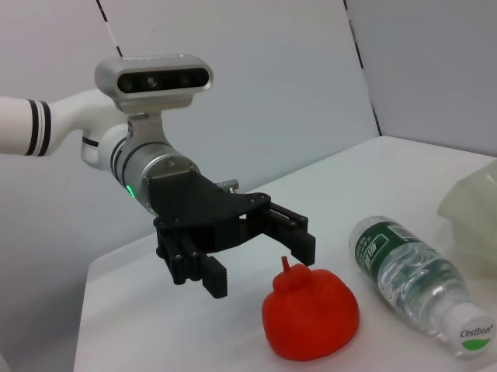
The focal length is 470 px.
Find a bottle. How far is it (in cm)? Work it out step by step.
Position in the image: (418, 282)
Edges: (399, 313), (445, 258)
Apparent size = √((445 - 399)² + (313 - 258)²) = 72 px
Real size ≈ 5.8 cm
Distance = focal length × real size / apparent size = 470 × 5.8 / 72 = 37.9 cm
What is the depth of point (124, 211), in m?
0.840
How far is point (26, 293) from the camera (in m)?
0.824
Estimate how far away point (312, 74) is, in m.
0.866
